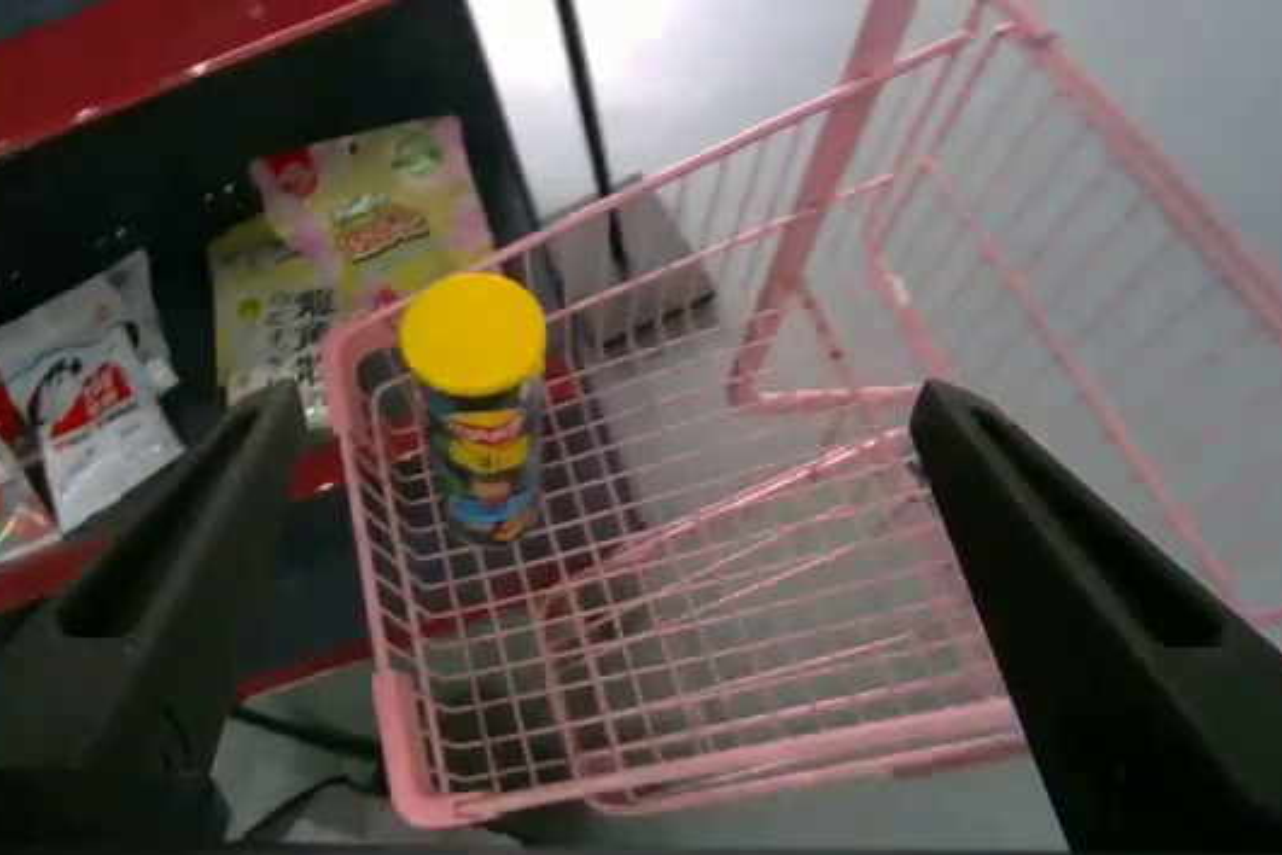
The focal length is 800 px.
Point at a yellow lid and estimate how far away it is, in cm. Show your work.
Pixel: (474, 327)
Opposite edges: (401, 335), (544, 335)
Apparent span = 544 − 401 = 143 px
Physical span ≈ 6.8 cm
Depth = focal length × physical span / apparent span = 800 × 6.8 / 143 = 38.0 cm
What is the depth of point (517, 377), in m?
0.373
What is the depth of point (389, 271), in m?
0.685
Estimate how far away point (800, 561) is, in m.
1.085
